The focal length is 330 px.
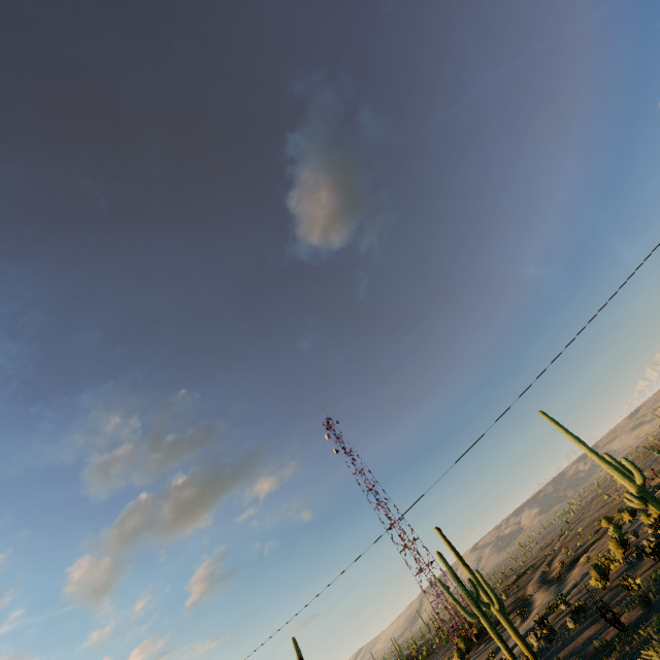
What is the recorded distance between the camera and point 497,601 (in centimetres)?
2439

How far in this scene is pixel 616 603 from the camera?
23078mm

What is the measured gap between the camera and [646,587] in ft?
68.5

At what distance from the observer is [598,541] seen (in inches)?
2363

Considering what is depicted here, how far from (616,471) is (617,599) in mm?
10922

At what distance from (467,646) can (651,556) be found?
4696 centimetres

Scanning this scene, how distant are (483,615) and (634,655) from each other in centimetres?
939

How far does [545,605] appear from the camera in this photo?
4397 centimetres

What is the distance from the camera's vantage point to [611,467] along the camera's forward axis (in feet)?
68.9

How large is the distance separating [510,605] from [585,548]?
20151 millimetres

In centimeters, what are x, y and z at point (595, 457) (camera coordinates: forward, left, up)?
(2161, -1739, -834)

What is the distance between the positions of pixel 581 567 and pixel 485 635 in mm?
25207

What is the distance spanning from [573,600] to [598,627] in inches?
610

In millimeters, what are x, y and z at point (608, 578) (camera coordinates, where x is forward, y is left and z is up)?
(28906, -24435, -21725)

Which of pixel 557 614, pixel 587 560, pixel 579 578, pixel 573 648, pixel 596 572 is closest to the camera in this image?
pixel 573 648

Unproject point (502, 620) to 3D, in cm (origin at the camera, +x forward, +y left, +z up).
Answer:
(2423, -1269, -2132)

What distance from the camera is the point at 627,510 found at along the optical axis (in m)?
53.8

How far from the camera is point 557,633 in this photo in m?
26.5

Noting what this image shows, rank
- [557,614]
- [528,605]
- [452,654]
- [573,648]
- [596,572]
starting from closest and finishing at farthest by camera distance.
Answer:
[573,648]
[596,572]
[557,614]
[528,605]
[452,654]

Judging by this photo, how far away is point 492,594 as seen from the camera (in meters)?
24.6

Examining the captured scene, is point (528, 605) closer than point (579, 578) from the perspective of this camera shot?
No

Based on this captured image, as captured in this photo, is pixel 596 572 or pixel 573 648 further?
pixel 596 572
